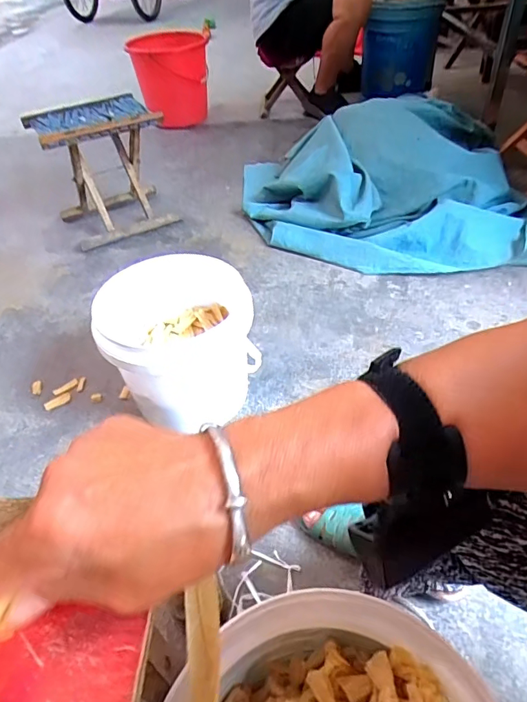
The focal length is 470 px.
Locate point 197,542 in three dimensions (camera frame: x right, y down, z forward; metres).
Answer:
(-0.026, 0.074, 0.183)

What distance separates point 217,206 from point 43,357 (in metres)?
0.716

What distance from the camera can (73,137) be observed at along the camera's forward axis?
1.104m

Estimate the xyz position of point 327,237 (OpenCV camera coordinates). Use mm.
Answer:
(160, -282, 1179)

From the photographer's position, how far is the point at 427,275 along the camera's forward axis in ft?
3.661

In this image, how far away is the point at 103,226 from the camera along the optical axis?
1.347 meters

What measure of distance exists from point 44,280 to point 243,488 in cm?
116.2

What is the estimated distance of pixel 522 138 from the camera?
5.006 feet

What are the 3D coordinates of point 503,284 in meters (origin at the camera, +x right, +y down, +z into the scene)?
(0.549, -0.152, 1.085)

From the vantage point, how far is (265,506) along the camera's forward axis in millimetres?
190

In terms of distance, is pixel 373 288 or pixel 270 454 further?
pixel 373 288

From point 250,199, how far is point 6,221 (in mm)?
724

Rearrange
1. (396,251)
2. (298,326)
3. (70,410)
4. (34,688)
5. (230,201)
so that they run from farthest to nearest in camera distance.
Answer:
1. (230,201)
2. (396,251)
3. (298,326)
4. (70,410)
5. (34,688)

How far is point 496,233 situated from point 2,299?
122.3 cm

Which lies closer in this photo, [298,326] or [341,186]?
[298,326]

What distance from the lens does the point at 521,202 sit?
1.313 m

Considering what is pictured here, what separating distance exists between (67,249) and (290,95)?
1.095 m

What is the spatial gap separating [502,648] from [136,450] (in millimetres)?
603

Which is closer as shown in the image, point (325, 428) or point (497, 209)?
point (325, 428)

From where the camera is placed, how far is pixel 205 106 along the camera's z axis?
5.987 feet

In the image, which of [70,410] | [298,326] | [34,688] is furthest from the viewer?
[298,326]

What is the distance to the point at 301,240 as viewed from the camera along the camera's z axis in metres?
1.202

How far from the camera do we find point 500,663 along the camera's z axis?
0.568 meters
